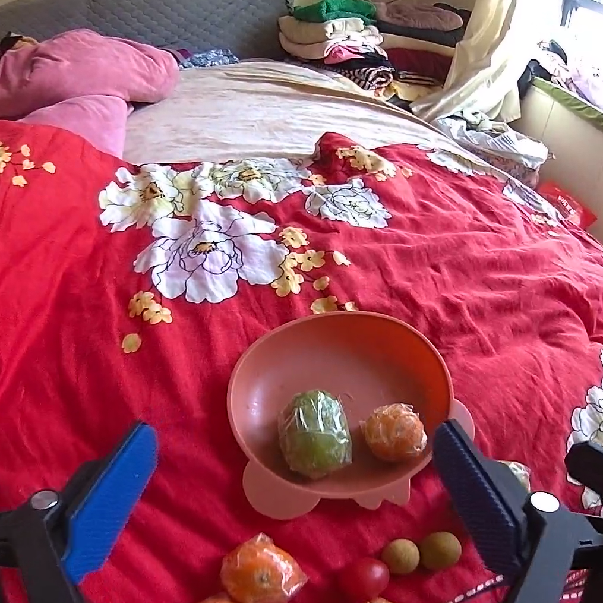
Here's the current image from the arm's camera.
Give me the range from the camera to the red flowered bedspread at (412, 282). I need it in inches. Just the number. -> 13.0
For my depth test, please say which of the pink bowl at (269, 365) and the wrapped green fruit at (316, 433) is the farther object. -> pink bowl
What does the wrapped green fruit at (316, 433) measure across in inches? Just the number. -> 1.7
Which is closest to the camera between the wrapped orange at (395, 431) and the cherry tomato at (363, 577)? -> cherry tomato
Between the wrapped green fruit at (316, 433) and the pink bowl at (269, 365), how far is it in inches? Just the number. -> 2.7
